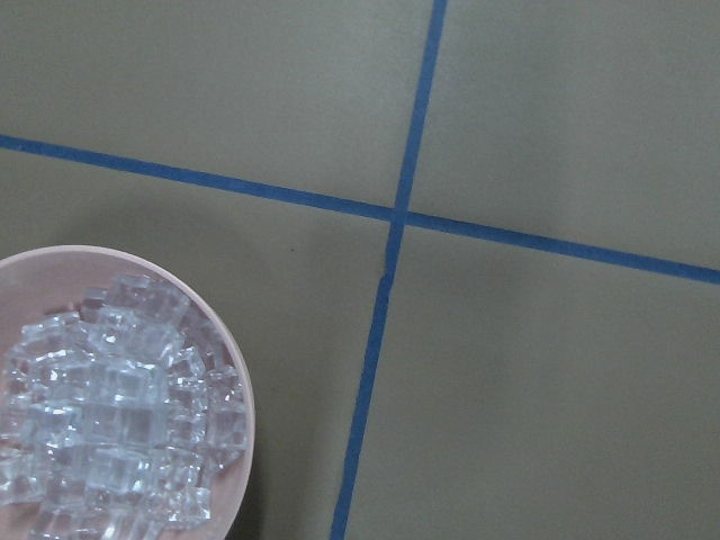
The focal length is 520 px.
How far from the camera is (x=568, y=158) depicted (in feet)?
1.24

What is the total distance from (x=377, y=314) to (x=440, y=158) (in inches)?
4.85

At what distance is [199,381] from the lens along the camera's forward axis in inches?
12.67

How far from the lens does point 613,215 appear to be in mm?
373

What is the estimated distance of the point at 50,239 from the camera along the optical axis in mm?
385

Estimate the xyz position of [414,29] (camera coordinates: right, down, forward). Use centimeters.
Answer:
(4.0, -17.9, 39.0)

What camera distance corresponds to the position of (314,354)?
37.1 centimetres

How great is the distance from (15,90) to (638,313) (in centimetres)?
49.1

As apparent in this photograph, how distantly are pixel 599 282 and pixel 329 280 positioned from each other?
0.630ft

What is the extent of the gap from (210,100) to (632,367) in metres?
0.36

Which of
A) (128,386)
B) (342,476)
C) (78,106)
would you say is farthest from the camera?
(78,106)

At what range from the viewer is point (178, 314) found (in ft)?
1.06

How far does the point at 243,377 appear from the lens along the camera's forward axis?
274mm

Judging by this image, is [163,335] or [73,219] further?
[73,219]

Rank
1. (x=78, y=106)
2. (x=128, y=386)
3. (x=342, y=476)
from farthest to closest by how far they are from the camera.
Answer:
(x=78, y=106) > (x=342, y=476) > (x=128, y=386)

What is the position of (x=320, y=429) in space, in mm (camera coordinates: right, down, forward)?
(-29, 113, 366)

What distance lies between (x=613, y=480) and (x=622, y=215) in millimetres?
185

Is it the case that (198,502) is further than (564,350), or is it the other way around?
(564,350)

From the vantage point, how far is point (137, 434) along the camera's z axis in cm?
31.2

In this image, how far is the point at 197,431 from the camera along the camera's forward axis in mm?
319

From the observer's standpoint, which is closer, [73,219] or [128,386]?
[128,386]

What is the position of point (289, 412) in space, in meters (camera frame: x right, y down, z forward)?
(-0.051, 0.102, 0.368)

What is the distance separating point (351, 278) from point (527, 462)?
177 millimetres
